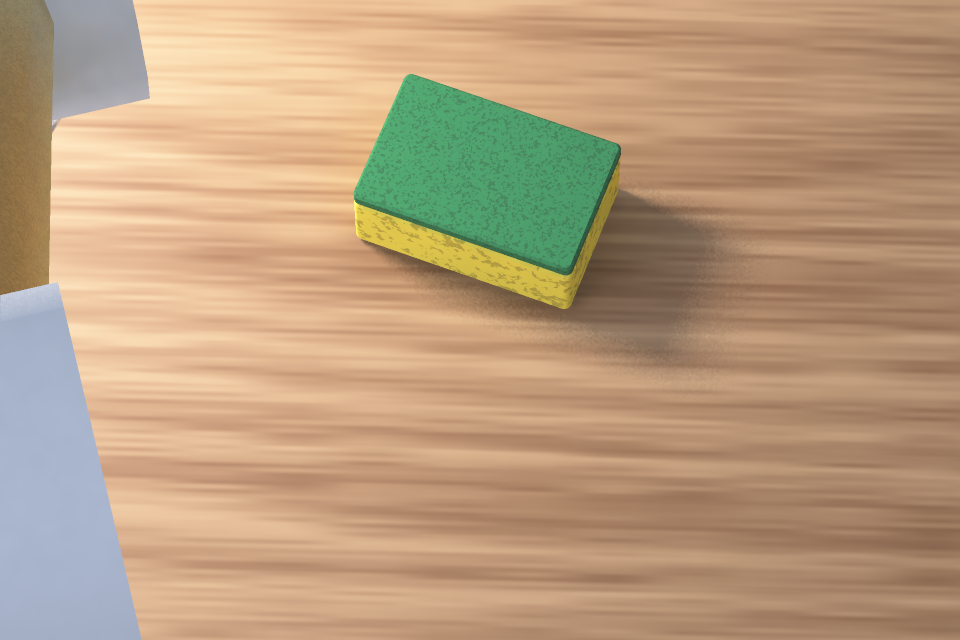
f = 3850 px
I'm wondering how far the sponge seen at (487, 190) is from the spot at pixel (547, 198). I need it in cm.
2 cm
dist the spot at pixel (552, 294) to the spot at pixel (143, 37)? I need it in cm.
20 cm
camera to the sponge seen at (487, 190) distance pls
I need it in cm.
144 cm
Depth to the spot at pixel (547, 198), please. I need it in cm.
144 cm
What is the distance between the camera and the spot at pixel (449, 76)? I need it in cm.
151 cm
